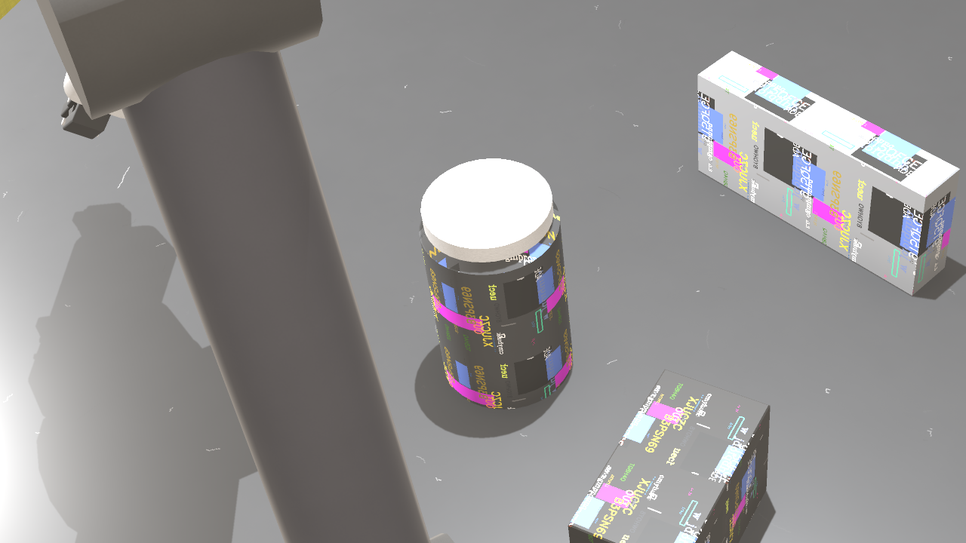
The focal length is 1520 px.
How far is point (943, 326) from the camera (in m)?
0.988
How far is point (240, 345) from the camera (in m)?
0.592
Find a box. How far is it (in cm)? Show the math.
Pixel: (826, 171)
Endpoints: (698, 106), (949, 239)
Apparent span = √((949 − 698)² + (239 − 106)²) = 284 px
Actual span ≈ 19.6 cm
Distance = focal length × actual span ÷ apparent span = 1520 × 19.6 ÷ 284 = 104.9 cm
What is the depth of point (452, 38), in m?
1.265
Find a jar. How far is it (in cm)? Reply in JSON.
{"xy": [497, 282], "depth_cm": 88.8}
